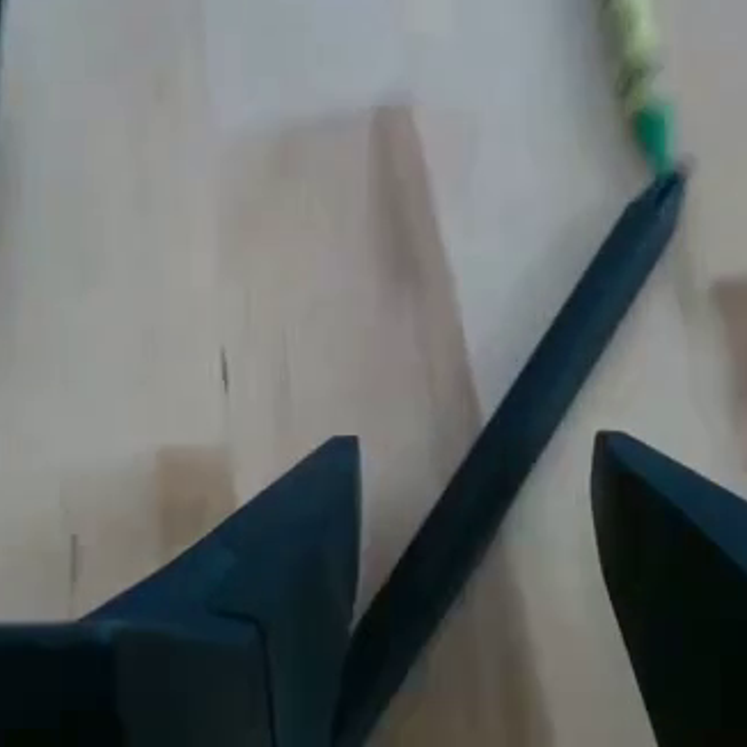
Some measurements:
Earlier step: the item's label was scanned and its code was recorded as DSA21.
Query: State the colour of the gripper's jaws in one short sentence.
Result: The gripper's jaws are black.
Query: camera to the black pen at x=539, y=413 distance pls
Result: Approx. 5.0 inches.
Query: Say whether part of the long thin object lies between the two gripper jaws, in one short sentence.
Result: Yes, part of it lies between the two jaws.
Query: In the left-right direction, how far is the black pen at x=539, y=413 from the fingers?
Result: Right: 0.5 inches.
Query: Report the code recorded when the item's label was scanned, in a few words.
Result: Code DSA21
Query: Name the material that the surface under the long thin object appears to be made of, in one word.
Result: Wood
